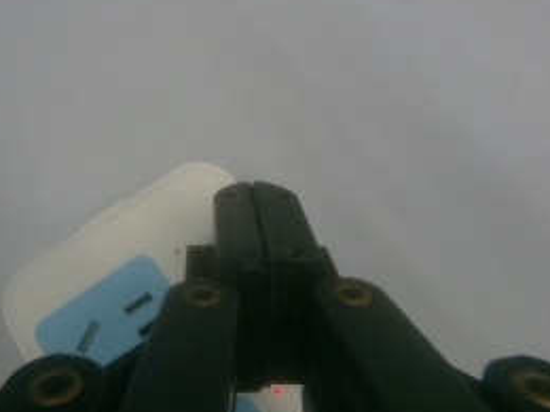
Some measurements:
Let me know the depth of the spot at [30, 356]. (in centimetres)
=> 10.7 centimetres
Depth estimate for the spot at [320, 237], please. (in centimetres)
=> 16.0 centimetres
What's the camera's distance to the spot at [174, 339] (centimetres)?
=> 6.1 centimetres
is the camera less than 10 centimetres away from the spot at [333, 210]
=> No
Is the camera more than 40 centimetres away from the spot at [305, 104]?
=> No
